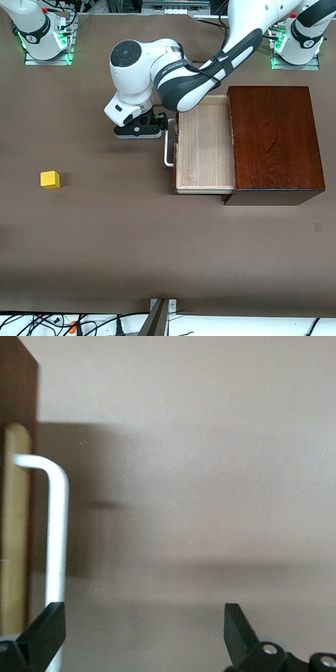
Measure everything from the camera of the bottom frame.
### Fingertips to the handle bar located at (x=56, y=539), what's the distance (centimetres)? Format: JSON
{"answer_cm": 7.9}

